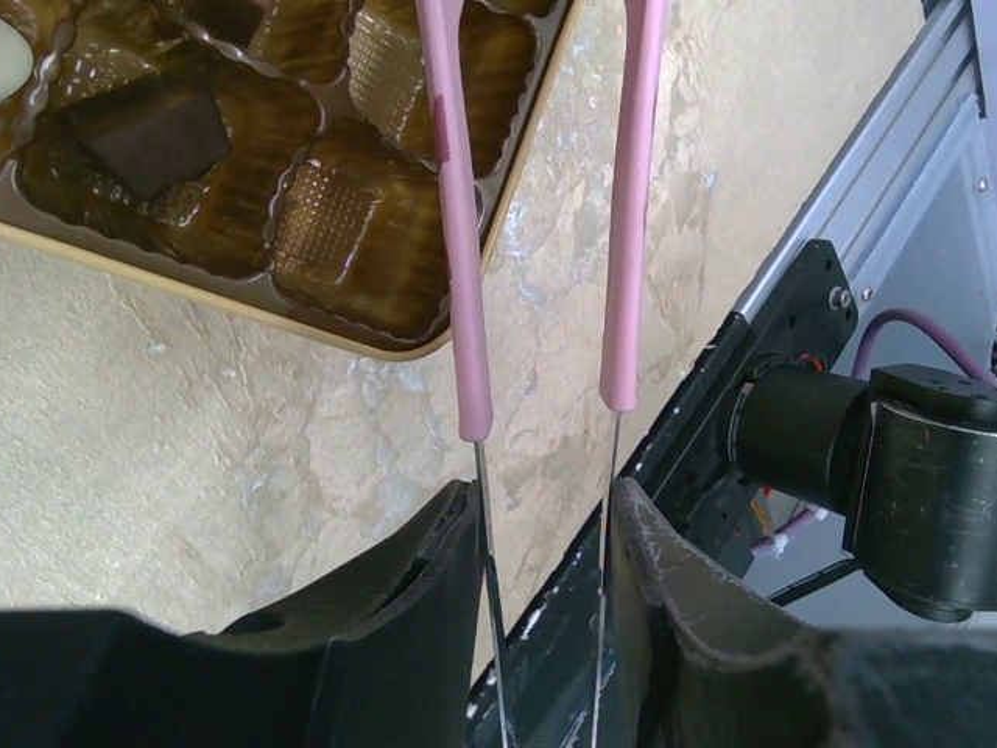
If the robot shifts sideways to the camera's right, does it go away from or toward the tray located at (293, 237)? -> away from
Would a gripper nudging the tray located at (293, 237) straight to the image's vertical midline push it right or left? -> right
